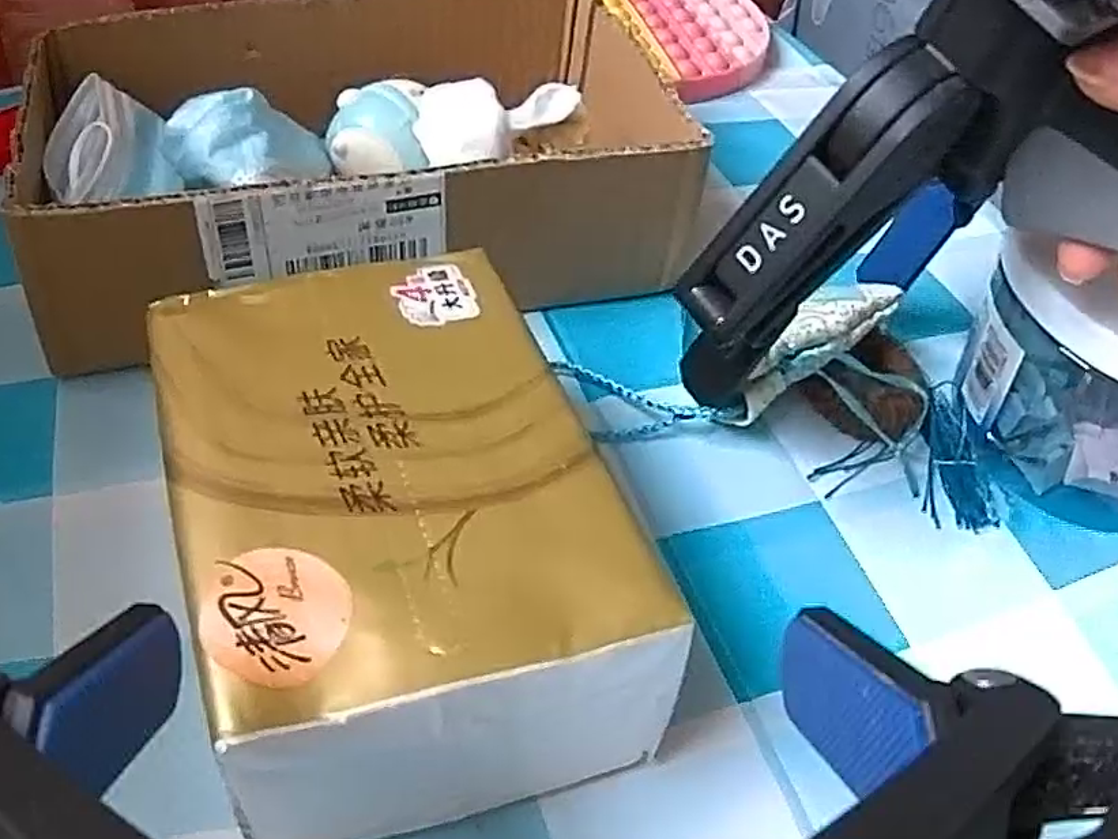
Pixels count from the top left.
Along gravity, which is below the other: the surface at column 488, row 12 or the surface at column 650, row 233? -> It's the surface at column 650, row 233.
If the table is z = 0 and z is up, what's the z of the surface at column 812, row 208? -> It's 107 mm up.
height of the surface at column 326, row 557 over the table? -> It's 62 mm up.
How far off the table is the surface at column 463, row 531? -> Its height is 62 mm.
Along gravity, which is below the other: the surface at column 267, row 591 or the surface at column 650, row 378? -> The surface at column 650, row 378 is lower.
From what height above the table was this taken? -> It's 220 mm up.
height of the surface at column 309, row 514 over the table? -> It's 62 mm up.
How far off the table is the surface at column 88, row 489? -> It's 0 mm up.
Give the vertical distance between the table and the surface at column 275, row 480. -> It's 62 mm up.
